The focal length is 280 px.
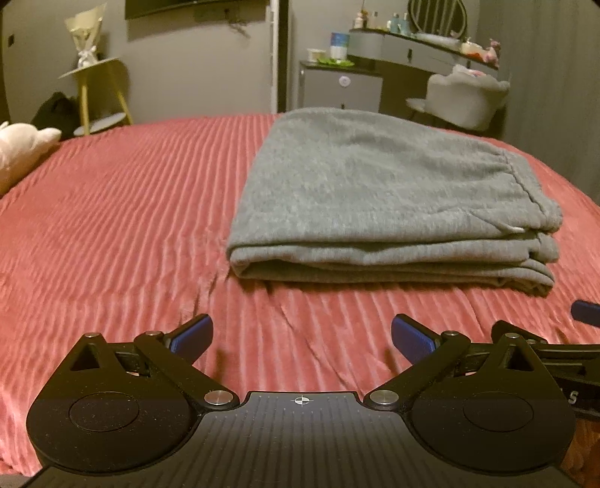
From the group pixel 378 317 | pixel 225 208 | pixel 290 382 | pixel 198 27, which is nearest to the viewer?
pixel 290 382

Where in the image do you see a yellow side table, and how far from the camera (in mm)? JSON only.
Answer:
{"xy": [85, 104], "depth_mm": 1213}

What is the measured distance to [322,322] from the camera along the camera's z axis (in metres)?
0.18

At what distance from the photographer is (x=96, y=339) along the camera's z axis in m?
0.07

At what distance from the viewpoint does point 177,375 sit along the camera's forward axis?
0.07 meters

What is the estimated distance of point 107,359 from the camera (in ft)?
0.21

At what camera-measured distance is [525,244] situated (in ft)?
0.63

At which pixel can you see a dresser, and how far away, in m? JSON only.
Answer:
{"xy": [424, 49], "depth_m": 1.117}

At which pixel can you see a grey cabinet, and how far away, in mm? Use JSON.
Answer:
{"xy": [338, 90], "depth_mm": 1276}

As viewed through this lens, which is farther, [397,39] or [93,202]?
[397,39]

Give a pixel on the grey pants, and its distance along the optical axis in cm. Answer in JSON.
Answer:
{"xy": [390, 203], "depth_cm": 21.0}

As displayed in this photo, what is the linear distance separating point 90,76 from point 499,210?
240.2 centimetres

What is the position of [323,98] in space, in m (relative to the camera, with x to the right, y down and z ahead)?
(0.110, -0.747, 1.300)

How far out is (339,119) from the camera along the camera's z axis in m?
0.31

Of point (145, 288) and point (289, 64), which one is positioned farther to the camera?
point (289, 64)

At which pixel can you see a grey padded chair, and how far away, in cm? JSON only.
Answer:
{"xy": [469, 101], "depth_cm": 107.8}

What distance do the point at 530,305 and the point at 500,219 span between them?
0.09 metres

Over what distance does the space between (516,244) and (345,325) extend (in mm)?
166

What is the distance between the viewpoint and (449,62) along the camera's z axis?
1.15 meters

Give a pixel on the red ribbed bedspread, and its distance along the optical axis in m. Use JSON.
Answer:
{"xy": [124, 210], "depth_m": 0.265}

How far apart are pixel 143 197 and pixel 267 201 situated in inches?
7.01

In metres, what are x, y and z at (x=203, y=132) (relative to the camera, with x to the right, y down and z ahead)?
(-0.178, -0.200, 0.453)

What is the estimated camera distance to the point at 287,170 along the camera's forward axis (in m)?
0.25
